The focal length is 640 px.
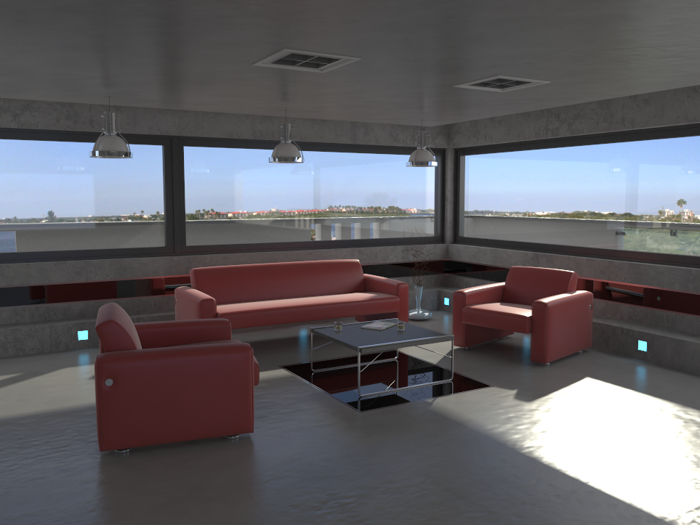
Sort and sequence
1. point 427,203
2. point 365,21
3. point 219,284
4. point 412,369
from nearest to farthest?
point 365,21, point 412,369, point 219,284, point 427,203

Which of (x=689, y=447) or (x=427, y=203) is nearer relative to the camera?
(x=689, y=447)

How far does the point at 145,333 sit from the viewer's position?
5.23 m

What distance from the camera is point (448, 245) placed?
10121 mm

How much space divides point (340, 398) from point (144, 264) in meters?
3.58

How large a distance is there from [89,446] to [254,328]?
393 cm

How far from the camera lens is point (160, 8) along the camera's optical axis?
320 cm

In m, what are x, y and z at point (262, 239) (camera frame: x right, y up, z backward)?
(-1.18, 0.31, -8.77)

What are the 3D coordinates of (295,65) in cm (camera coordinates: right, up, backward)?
(-39, 141, -459)

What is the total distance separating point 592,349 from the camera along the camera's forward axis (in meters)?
7.20

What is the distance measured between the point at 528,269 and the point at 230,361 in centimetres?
422

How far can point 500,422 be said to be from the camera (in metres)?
4.88

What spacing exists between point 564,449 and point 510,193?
5.32 meters

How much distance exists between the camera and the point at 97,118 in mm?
7472

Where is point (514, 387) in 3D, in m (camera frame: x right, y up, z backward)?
(1.48, -1.12, -5.78)

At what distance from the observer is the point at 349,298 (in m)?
7.50

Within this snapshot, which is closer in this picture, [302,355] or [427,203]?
[302,355]

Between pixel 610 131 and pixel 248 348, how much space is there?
16.9 ft

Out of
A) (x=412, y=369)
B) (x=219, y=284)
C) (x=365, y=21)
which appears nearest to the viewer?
(x=365, y=21)

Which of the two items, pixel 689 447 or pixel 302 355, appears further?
pixel 302 355

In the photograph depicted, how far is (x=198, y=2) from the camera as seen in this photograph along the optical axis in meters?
3.10

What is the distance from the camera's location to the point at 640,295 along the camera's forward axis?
716cm

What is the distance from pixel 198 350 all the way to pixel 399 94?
2994 millimetres
